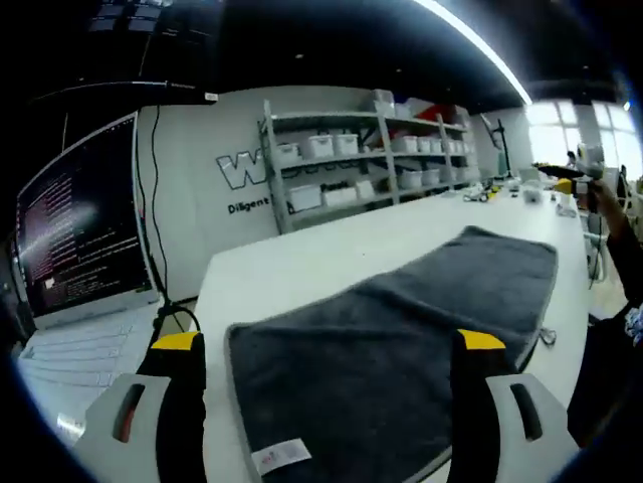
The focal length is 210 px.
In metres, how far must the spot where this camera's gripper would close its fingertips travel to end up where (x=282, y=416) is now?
0.148

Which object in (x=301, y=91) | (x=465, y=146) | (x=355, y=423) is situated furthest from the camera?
(x=465, y=146)

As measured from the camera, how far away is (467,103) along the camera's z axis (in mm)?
3893

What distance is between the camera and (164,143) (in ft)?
7.052

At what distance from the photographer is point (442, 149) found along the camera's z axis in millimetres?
3347

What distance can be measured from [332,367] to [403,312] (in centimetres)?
14.9

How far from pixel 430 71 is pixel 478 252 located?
438.9 cm

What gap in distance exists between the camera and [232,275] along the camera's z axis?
637 millimetres

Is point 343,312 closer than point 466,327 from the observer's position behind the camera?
No

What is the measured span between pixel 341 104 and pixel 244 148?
1.850 meters

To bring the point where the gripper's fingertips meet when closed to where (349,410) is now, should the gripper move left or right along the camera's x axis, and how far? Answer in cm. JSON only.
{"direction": "right", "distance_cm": 2.7}

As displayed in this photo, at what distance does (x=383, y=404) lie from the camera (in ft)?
0.542

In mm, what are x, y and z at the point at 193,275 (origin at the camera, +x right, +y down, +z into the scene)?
(-1914, 501, 2643)

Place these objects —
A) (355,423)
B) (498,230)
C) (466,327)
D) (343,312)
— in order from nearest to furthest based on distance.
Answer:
(355,423) < (466,327) < (343,312) < (498,230)

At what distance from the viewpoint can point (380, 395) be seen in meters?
0.177

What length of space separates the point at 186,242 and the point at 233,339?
9.455 feet

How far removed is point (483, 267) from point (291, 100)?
348.7 cm

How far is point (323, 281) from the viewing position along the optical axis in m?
0.489

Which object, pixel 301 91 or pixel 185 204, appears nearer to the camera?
pixel 185 204

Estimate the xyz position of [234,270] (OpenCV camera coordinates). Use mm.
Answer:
(-316, 103, 691)

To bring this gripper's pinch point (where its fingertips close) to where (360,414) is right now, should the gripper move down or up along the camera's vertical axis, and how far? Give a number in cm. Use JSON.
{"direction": "down", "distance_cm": 12.3}

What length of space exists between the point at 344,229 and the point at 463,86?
5129 mm

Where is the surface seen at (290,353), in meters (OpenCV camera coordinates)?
(-0.049, 0.159, 0.268)

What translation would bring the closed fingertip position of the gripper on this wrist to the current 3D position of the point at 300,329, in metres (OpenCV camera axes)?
(-0.037, 0.092, 0.196)

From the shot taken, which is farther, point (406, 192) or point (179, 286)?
point (406, 192)

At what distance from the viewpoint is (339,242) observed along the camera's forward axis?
78.8 cm

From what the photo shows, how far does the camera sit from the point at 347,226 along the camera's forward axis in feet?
3.347
